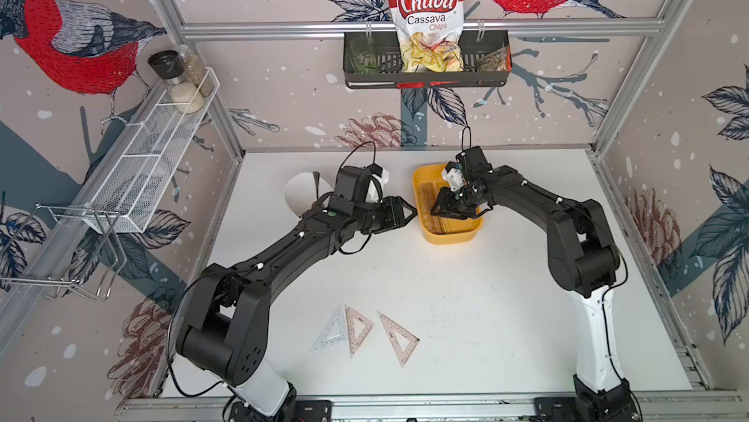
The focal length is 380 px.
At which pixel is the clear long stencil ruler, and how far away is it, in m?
(426, 326), 0.868 m
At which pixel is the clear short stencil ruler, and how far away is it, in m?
(516, 352), 0.835 m
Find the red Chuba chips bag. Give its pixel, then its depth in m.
(429, 15), 0.833 m
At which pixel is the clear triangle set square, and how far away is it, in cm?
(325, 341), 85.0 cm
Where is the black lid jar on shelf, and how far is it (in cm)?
(169, 64), 78.5 cm
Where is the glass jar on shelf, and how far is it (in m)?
(195, 69), 0.863 m
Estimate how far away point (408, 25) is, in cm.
84.0
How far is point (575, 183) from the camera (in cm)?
115.3
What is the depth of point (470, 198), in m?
0.877
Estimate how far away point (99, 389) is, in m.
0.726
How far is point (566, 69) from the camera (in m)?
1.087
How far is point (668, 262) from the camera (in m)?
0.967
